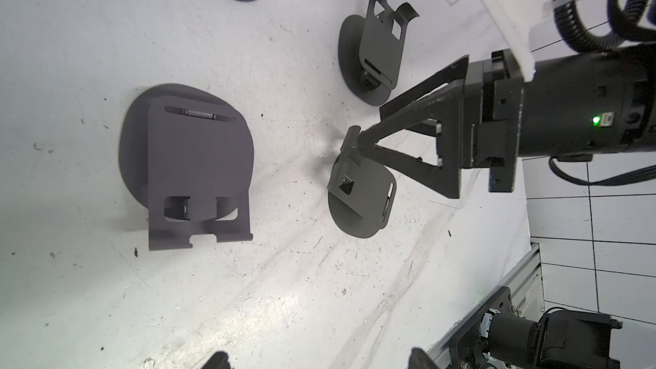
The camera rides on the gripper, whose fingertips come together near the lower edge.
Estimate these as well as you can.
How big is the sideways gap from the hand to the dark grey metal phone stand at (368, 44), and which way?

5.8 cm to the right

Using the camera on the wrist, should the hand be nudged up or down to point right at the dark grey metal phone stand at (368, 44)?

up

